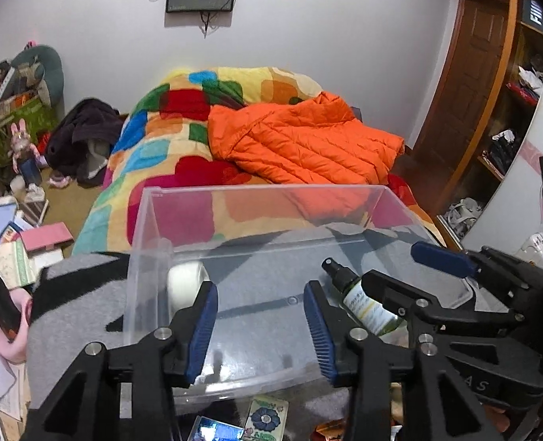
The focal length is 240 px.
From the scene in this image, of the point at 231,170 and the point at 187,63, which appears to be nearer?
the point at 231,170

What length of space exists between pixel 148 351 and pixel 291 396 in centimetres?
13.2

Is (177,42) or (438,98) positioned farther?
(438,98)

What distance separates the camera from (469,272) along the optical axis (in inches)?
5.17

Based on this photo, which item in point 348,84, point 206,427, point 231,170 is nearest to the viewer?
point 206,427

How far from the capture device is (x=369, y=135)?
55.7 centimetres

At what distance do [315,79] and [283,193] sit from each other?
5.624 ft

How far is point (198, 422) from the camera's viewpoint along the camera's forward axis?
0.374ft

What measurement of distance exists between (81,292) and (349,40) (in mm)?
1977

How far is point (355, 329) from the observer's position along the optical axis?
0.256ft

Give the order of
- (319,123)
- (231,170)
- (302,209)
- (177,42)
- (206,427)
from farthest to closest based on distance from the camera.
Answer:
(177,42) > (319,123) > (231,170) > (302,209) > (206,427)

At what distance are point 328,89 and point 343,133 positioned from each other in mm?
1352

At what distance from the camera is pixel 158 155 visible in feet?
1.688

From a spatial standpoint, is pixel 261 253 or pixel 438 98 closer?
pixel 261 253

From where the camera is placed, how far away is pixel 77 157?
2.069 feet

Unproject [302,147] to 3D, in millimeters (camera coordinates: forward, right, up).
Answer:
(514, 69, 159)

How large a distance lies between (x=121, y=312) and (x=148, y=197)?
0.099m

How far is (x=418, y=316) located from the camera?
0.095 m

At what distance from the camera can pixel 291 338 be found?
18.5 centimetres

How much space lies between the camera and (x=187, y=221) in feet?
0.706

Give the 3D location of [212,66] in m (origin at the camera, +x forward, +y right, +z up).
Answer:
(1.329, -0.376, 1.015)

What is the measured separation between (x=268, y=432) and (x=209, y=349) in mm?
80

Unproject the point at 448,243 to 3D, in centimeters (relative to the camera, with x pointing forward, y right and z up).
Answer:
(124.4, 112.6, -13.4)
